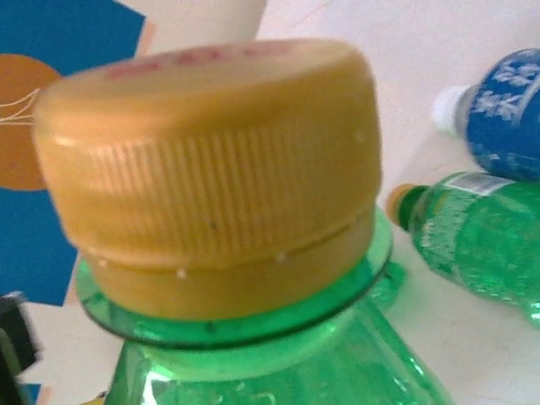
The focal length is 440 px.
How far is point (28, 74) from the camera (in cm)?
51.4
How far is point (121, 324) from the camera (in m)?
0.060
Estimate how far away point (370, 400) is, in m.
0.064
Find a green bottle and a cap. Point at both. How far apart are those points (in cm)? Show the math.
Green bottle: pixel (269, 404), depth ≈ 6.2 cm
Cap: pixel (213, 172), depth ≈ 4.9 cm
Offset in the image plane ≈ 3.1 cm
Depth offset = 6.2 − 4.9 = 1.3 cm
Straight-line distance = √(offset in the image plane² + depth offset²) = √(3.1² + 1.3²) = 3.4 cm
